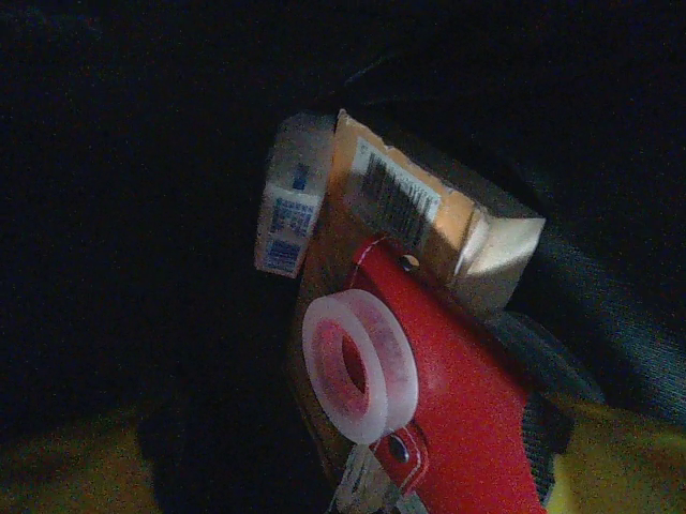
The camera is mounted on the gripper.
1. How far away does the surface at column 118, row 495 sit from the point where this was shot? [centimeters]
6.9
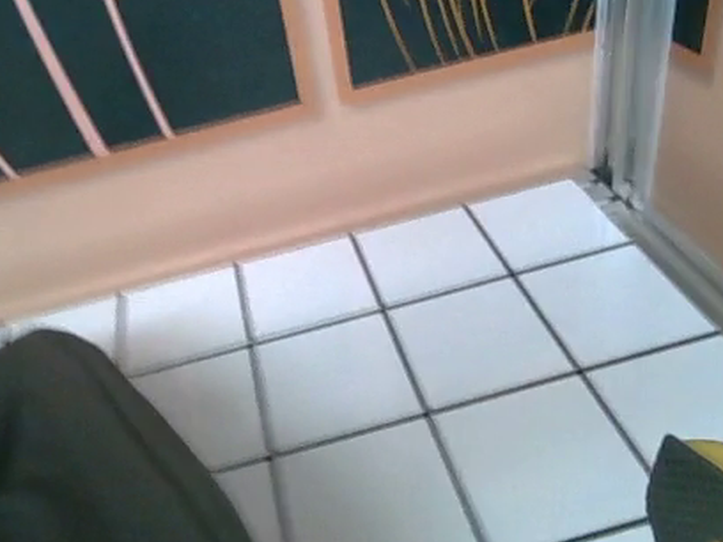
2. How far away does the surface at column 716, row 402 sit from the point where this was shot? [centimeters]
43.0
